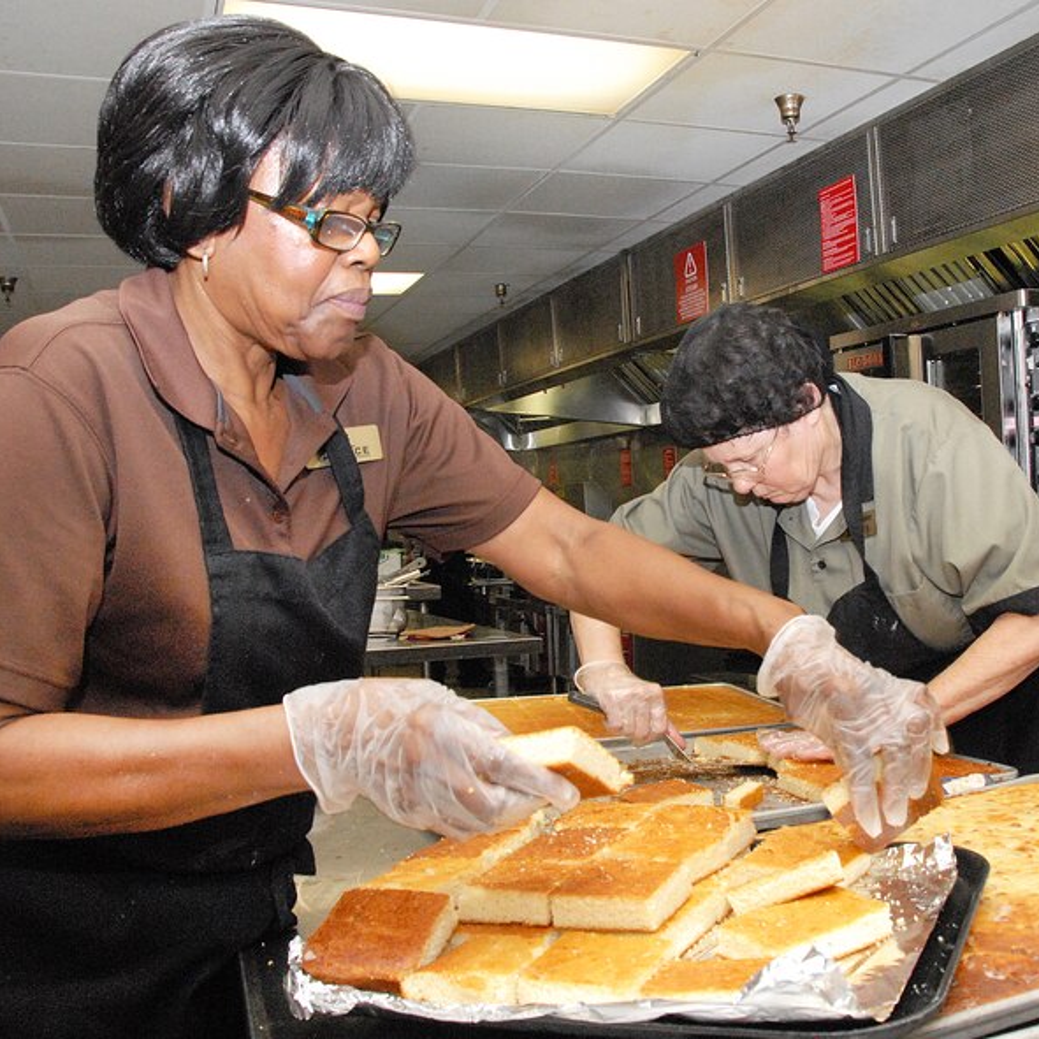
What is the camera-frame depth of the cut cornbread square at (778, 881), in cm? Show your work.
Edges: (726, 897), (842, 865)
Physical span parallel to the image plane: about 13.2 cm
Span in pixels = sqrt((842 - 726)^2 + (897 - 865)^2) = 120 px
Focal length: about 1150 px
Distance from the camera = focal length * physical span / span in pixels = 1150 * 13.2 / 120 = 126.5 cm
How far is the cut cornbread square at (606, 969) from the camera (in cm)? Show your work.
Edges: (518, 1000), (676, 951)
Physical span parallel to the image plane: about 15.8 cm
Span in pixels = sqrt((676 - 518)^2 + (1000 - 951)^2) = 165 px
Distance from the camera = focal length * physical span / span in pixels = 1150 * 15.8 / 165 = 110.1 cm
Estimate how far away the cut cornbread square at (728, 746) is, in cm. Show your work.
Edges: (689, 751), (761, 747)
Physical span parallel to the image plane: about 13.9 cm
Span in pixels = sqrt((761 - 689)^2 + (751 - 747)^2) = 72 px
Distance from the camera = focal length * physical span / span in pixels = 1150 * 13.9 / 72 = 222.0 cm
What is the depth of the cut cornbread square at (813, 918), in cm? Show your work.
Edges: (714, 953), (888, 907)
Physical span parallel to the image plane: about 18.1 cm
Span in pixels = sqrt((888 - 714)^2 + (953 - 907)^2) = 180 px
Distance from the camera = focal length * physical span / span in pixels = 1150 * 18.1 / 180 = 115.6 cm
